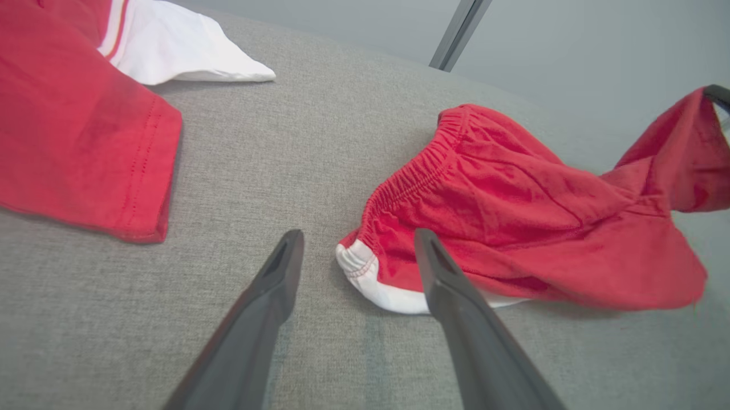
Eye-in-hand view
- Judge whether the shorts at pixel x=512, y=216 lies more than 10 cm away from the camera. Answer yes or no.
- yes
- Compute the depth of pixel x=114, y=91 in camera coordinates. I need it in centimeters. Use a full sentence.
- The distance between the lens and pixel x=114, y=91 is 14.2 cm.
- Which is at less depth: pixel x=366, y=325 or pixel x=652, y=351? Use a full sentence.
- Looking at pixel x=366, y=325 and pixel x=652, y=351, what sits nearer the lens is pixel x=366, y=325.
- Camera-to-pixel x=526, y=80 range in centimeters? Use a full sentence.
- Pixel x=526, y=80 has a depth from the camera of 73.3 cm.
